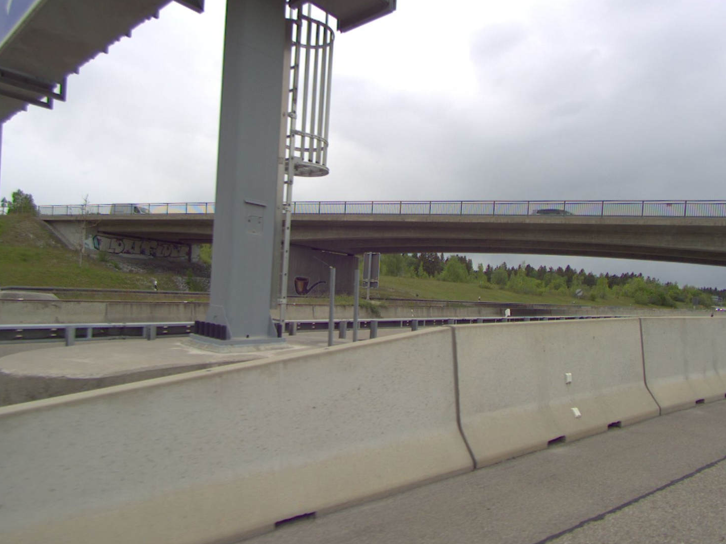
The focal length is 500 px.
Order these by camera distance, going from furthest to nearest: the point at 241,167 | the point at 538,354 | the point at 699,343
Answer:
1. the point at 699,343
2. the point at 241,167
3. the point at 538,354

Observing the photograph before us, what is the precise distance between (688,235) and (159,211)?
46879 mm

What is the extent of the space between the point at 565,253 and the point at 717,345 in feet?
142

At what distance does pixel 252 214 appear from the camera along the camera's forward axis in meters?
5.78

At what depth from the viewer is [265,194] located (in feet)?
19.4

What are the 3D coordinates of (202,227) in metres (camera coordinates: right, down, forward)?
(-16.84, -4.51, 51.16)

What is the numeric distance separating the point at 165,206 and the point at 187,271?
443 inches

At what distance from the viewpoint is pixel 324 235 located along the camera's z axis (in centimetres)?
4617

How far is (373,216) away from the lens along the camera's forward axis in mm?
42387

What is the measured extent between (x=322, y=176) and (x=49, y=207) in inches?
2466

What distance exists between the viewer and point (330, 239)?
51.5 meters

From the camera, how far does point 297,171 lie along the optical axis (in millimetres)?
6529

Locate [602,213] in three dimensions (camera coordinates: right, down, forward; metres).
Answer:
(17.13, -4.00, 36.57)

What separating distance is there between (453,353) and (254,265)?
2698 millimetres

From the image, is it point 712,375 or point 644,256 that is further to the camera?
point 644,256

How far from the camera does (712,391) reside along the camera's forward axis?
7381 millimetres

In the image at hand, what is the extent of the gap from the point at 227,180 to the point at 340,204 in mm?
38299

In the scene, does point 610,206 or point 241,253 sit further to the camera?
point 610,206

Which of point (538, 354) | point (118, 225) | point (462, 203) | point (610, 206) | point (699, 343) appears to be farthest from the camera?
point (118, 225)

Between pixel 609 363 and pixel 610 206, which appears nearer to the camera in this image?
pixel 609 363

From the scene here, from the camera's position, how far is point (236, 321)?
5701mm

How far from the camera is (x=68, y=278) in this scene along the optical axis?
39.2m

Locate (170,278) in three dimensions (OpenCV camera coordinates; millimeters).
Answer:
(-19416, 629, 49021)
